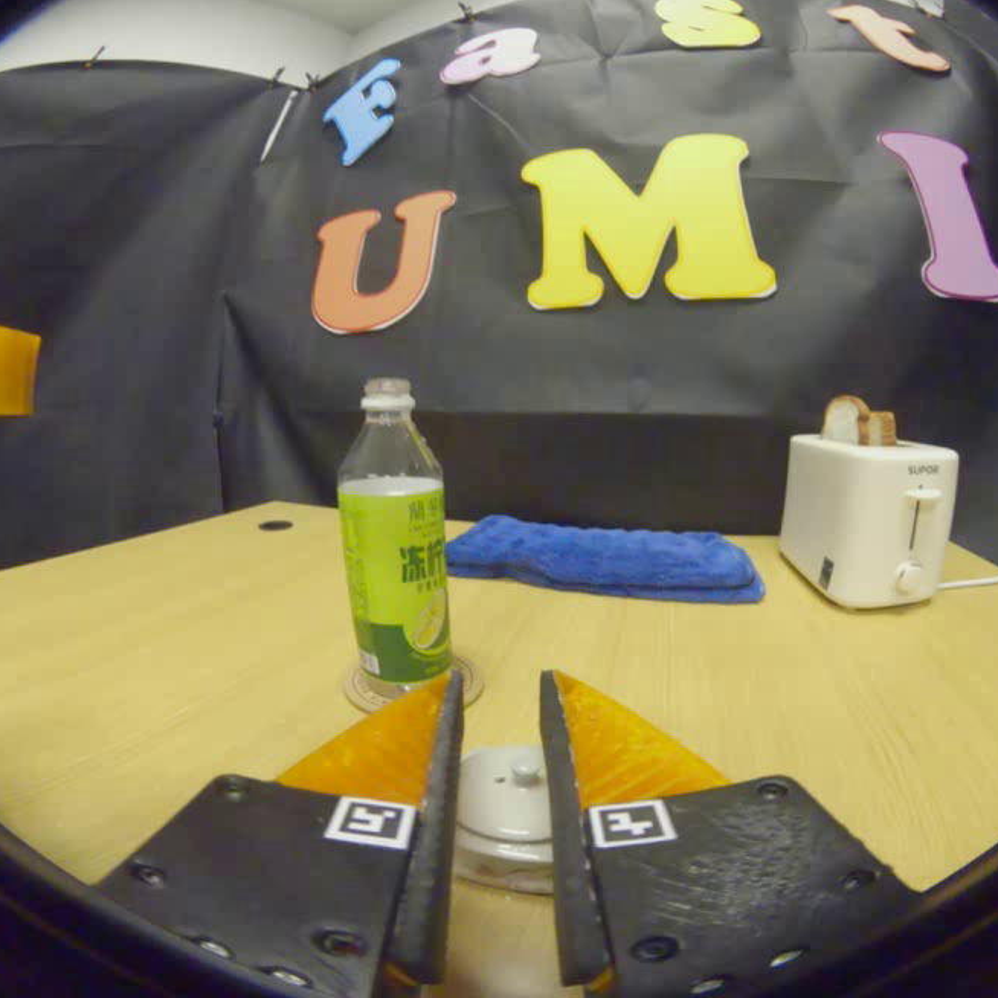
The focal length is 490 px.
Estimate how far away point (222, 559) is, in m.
0.569
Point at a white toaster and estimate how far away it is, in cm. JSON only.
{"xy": [869, 519], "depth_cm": 34.4}
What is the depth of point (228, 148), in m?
0.962
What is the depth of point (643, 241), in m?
0.641
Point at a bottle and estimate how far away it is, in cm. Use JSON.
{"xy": [394, 571], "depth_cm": 26.5}
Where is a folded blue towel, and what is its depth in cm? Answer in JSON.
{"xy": [605, 559], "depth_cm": 52.3}
